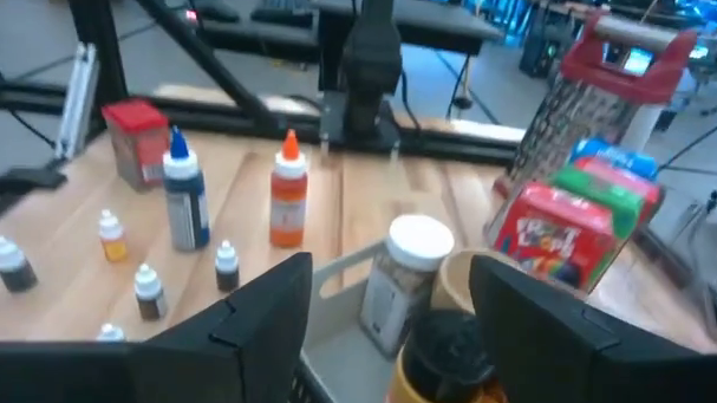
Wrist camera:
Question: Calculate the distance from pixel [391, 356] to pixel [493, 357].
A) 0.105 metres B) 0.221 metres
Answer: B)

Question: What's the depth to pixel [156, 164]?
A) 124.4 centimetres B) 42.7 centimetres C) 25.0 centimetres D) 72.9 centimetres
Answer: B)

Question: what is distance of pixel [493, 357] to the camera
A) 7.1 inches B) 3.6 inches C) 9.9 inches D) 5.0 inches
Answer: B)

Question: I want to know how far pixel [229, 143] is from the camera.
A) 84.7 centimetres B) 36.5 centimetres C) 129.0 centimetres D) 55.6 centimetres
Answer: D)

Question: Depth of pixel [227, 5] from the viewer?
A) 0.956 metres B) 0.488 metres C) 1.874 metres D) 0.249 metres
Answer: A)

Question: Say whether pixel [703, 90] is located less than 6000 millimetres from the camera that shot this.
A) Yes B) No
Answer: A)

